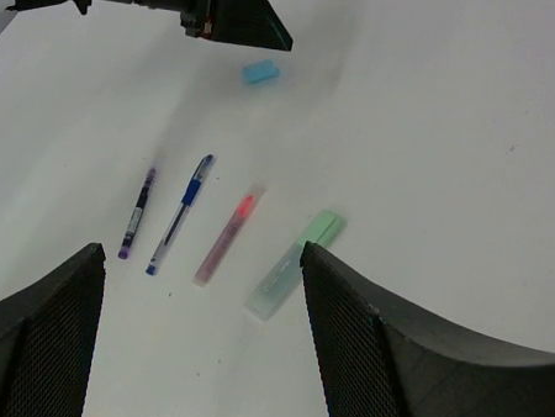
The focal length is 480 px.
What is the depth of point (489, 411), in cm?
5.2
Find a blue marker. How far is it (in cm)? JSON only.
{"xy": [202, 169], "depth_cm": 53.0}
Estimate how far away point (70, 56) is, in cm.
75.7
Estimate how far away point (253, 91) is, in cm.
58.5
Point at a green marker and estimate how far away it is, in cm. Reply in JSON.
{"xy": [285, 276], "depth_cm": 43.3}
